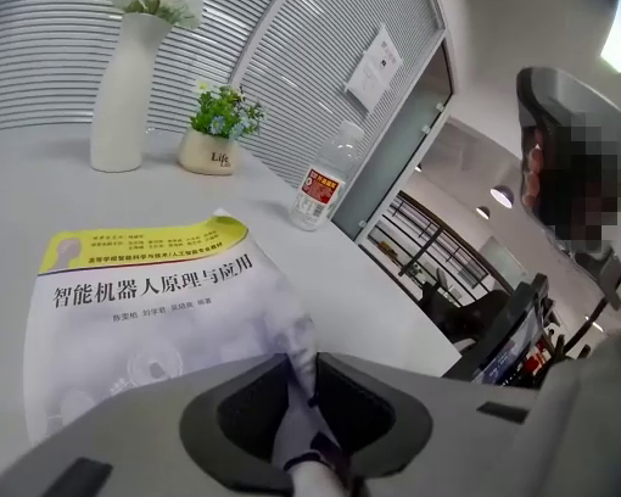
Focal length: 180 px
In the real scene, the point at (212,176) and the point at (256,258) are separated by 28.3cm, point to point.
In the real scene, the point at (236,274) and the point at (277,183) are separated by 40.2cm, point to point.
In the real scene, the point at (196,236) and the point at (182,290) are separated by 6.7cm, point to point.
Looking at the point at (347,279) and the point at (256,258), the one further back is the point at (347,279).
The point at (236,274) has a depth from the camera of 14.7cm.
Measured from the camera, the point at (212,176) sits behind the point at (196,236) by 17.4cm.
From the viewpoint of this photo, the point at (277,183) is 49.2cm away.
